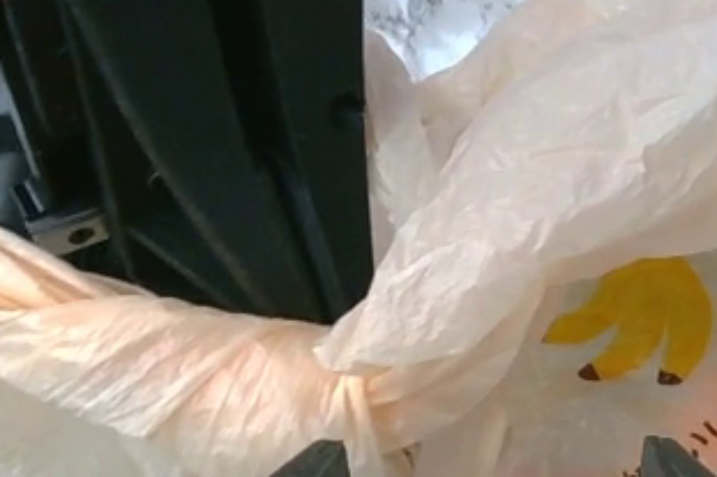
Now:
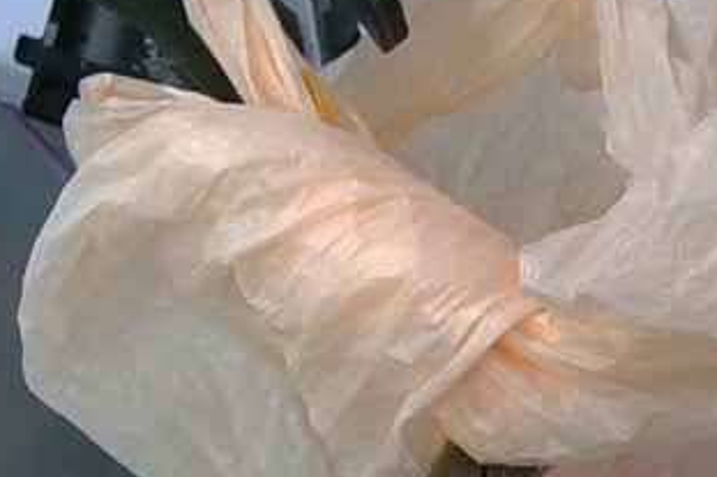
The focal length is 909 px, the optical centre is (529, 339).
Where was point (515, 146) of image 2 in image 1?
hidden
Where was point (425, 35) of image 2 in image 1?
hidden
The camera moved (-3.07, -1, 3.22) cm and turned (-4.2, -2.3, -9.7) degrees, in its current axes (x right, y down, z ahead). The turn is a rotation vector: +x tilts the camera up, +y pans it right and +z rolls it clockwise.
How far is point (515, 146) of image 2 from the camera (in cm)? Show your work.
In image 1: hidden, so can't triangulate
Estimated depth ≈ 20.0 cm
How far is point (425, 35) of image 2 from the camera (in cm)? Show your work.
In image 1: hidden, so can't triangulate
Estimated depth ≈ 19.3 cm
